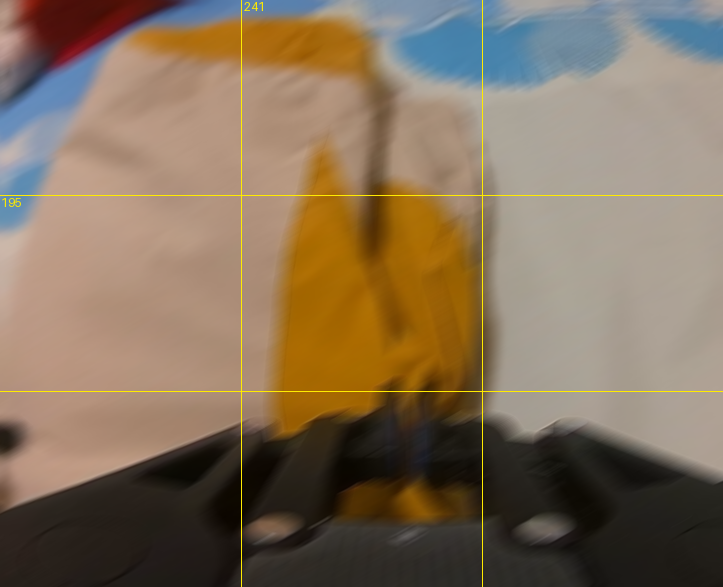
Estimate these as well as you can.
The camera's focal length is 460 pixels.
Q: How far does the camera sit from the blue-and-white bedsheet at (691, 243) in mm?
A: 239 mm, roughly.
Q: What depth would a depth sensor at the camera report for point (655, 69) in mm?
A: Roughly 348 mm from the viewpoint.
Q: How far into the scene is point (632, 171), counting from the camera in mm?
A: The depth is 282 mm.
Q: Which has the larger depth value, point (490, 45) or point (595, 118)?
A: Point (490, 45) is deeper.
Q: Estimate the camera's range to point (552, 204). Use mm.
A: Somewhere near 282 mm.
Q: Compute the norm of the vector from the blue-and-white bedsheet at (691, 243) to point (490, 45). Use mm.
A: Roughly 297 mm.
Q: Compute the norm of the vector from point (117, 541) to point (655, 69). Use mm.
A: I get 507 mm.
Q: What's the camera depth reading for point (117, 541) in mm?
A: Depth: 52 mm.
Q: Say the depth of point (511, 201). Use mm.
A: About 291 mm from the camera.
